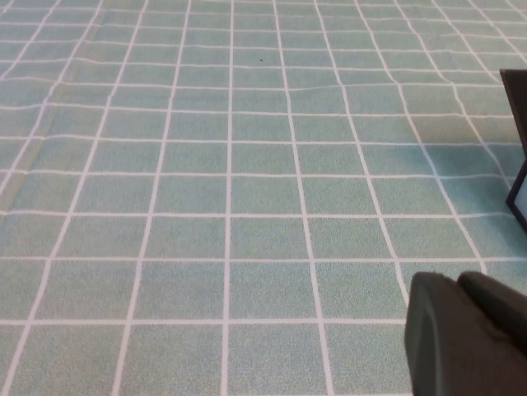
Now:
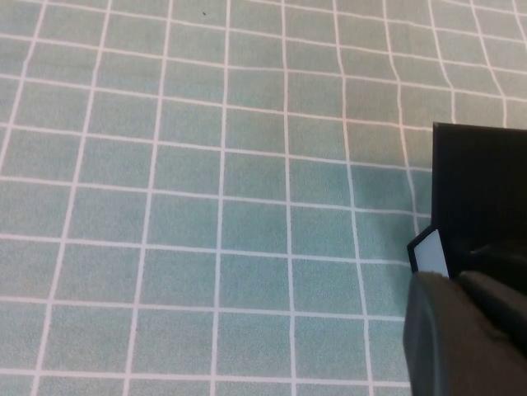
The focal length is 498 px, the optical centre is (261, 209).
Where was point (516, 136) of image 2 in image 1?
out of view
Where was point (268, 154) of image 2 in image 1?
[339, 143]
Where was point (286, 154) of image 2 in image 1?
[356, 142]
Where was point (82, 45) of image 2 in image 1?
[157, 86]
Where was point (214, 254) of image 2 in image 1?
[300, 218]
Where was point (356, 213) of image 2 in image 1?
[442, 180]
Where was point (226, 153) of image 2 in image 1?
[298, 145]
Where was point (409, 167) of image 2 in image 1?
[485, 143]
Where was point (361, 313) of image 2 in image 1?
[473, 256]
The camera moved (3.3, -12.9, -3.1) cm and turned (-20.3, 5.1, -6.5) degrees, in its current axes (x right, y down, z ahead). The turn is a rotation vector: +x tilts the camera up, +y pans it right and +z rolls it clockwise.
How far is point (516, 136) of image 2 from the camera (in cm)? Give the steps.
Match in image 1: out of view, so can't triangulate
Depth by eye ≈ 32.1 cm
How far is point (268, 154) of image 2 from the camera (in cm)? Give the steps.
Match in image 1: (339, 143)
Lens distortion: small
Corrected for the turn = (339, 143) rotated by (20.3, -5.1, 6.5) degrees = (319, -44)
Shift in y = -44 − 154 = -198 px
Pixels from centre = -44 − 209 = -253 px
Depth = (focal length × move down − pixels from centre × move ahead) / shift = (498 × (-12.9) − (-253) × (-3.1)) / (-198) = (-6424.2 − 784.3) / (-198) = -7208.5 / (-198) = 36.4 cm
